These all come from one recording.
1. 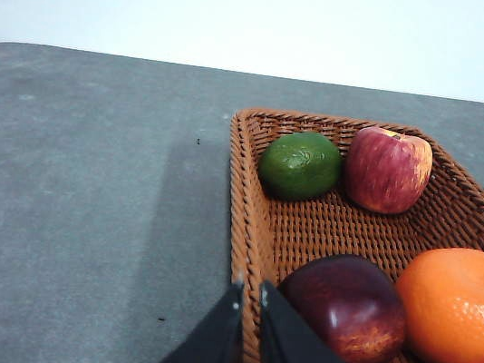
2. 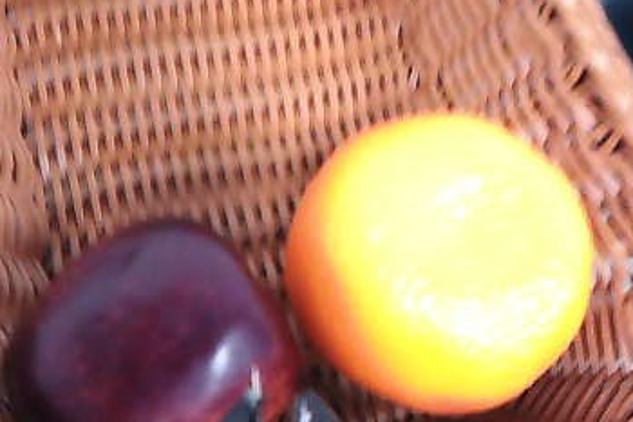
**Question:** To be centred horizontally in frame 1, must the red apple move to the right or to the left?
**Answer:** left

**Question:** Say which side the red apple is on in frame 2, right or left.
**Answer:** left

